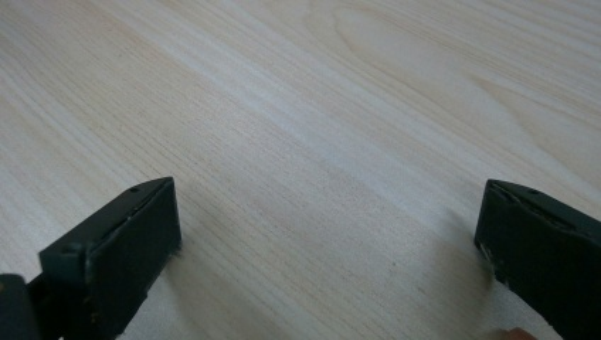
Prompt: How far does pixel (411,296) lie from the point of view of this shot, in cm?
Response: 11.0

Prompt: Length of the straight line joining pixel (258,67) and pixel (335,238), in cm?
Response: 9.4

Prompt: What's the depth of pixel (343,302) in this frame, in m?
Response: 0.110

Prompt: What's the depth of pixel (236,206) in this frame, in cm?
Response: 12.5

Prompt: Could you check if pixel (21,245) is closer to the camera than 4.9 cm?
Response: no

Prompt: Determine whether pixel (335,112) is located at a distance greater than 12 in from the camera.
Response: no

